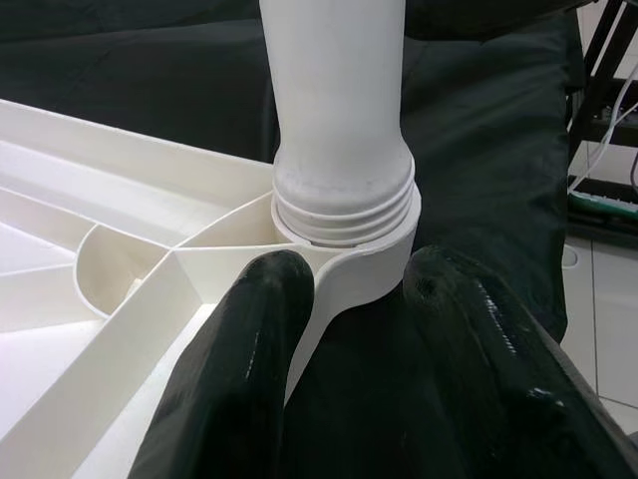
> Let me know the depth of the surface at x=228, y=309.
7.0 cm
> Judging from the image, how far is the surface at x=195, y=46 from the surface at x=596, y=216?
103.6 cm
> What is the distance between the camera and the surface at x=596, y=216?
99.9 cm
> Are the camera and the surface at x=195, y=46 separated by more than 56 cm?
No
